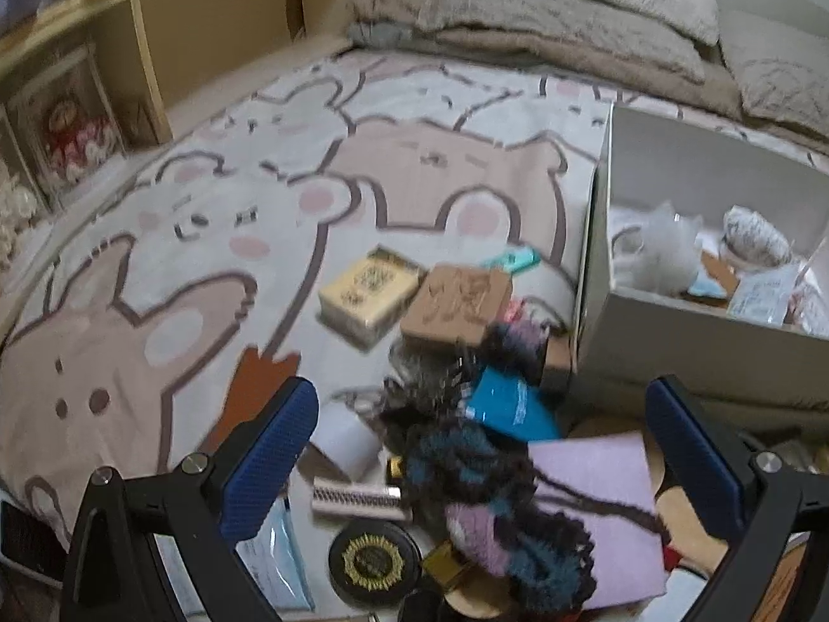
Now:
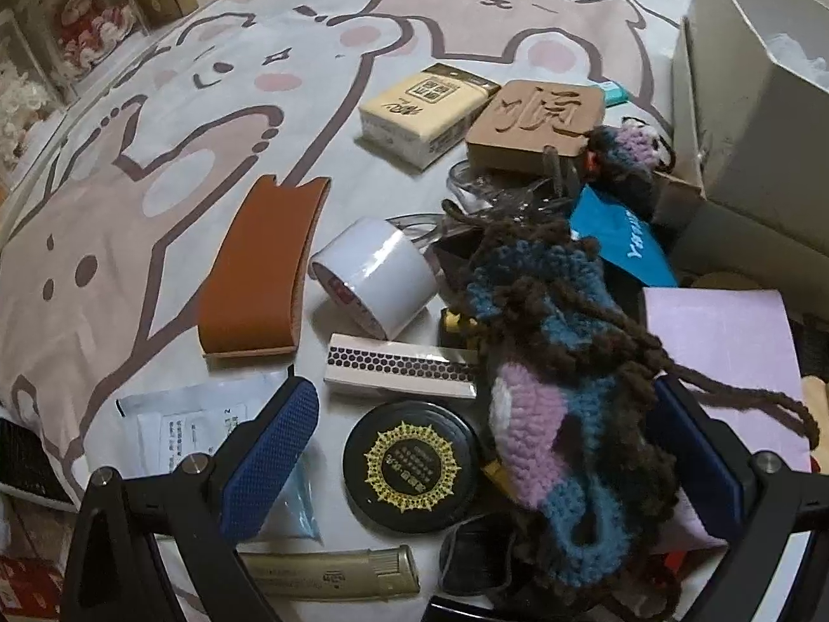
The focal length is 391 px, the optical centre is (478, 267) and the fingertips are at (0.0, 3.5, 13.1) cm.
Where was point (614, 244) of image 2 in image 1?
[504, 415]
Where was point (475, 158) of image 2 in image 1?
[408, 342]
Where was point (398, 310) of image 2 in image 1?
[358, 464]
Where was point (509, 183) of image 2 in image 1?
[434, 363]
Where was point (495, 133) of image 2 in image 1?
[422, 323]
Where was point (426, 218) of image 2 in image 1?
[374, 389]
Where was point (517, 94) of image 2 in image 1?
[441, 279]
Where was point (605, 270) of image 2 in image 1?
[496, 438]
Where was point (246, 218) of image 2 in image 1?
[239, 384]
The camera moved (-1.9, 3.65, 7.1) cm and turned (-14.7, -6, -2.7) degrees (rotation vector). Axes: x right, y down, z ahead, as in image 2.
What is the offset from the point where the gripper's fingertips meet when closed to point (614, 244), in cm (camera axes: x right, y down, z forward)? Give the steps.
Same point in image 1: (504, 415)
Lens distortion: too large to triangulate
Estimated depth ≈ 14.2 cm
Right of the camera ≈ 5.2 cm
Down from the camera ≈ -0.9 cm
From the fingertips = (right, down, depth) − fingertips = (5.2, -0.9, 14.2) − (0.0, 3.5, 13.1) = (5.2, -4.4, 1.1) cm
Between the fingers? no
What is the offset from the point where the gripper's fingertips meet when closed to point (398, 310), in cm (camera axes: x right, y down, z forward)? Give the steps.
Same point in image 1: (358, 464)
Lens distortion: too large to triangulate
Estimated depth ≈ 13.7 cm
Right of the camera = (x − centre x) × depth / focal length = (398 − 478) × 13.7 / 391 = -2.8 cm
Down from the camera = (y − centre y) × depth / focal length = (310 − 267) × 13.7 / 391 = 1.5 cm
From the fingertips = (right, down, depth) − fingertips = (-2.8, 1.5, 13.7) − (0.0, 3.5, 13.1) = (-2.8, -2.0, 0.6) cm
Between the fingers? maybe
